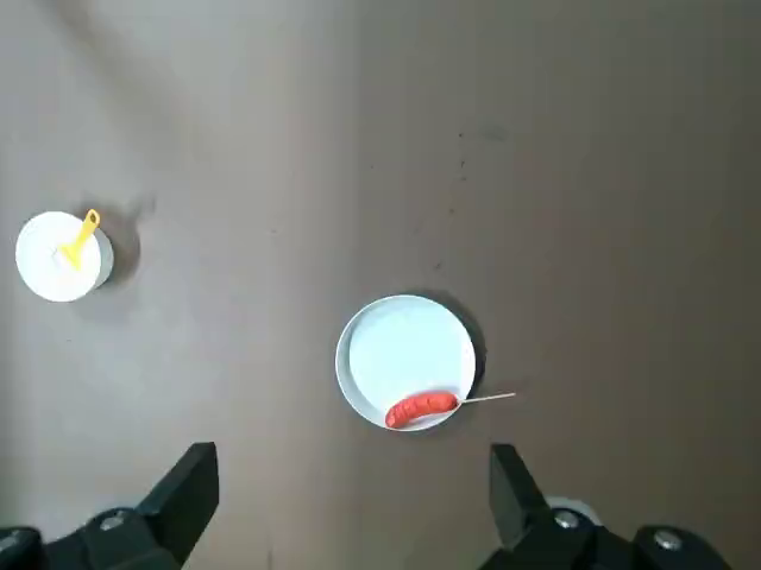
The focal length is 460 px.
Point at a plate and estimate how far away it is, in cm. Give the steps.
Position in the image: (404, 350)
Edges: (334, 363), (475, 363)
Size in the image = 475 - 334 = 141 px
Real size ≈ 18.7 cm
Depth = focal length · real size / size in the image = 460 · 18.7 / 141 = 61.0 cm
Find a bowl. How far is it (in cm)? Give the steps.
Position in the image: (54, 264)
Edges: (18, 236), (105, 280)
Size in the image = √((105 - 18)² + (280 - 236)²) = 97 px
Real size ≈ 12.4 cm
Depth = focal length · real size / size in the image = 460 · 12.4 / 97 = 58.8 cm
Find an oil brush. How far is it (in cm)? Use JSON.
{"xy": [80, 240], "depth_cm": 60.4}
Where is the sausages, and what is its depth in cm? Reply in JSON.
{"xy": [421, 407], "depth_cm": 60.4}
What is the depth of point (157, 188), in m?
0.631
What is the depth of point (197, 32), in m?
0.606
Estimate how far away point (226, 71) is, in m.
0.608
